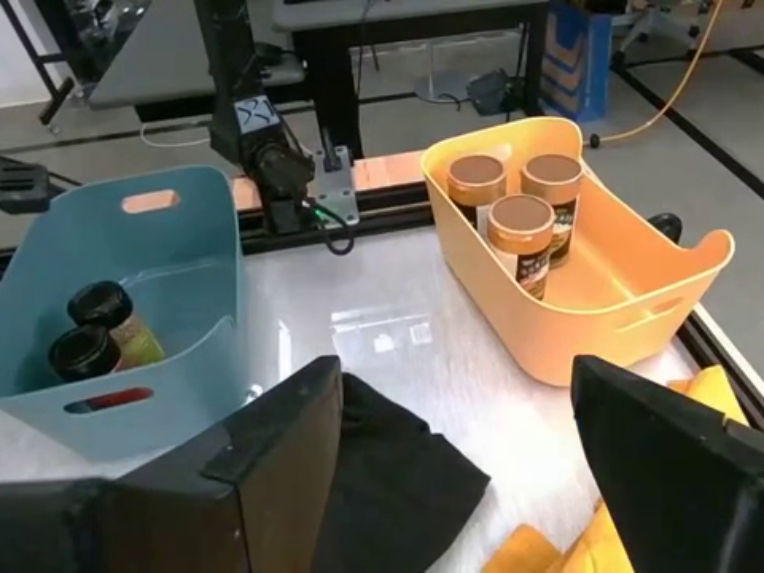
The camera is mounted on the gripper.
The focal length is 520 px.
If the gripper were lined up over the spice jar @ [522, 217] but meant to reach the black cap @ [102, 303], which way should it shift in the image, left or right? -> left
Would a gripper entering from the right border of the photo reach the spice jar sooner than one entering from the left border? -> yes
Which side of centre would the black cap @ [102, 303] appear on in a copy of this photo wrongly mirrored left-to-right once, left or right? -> right
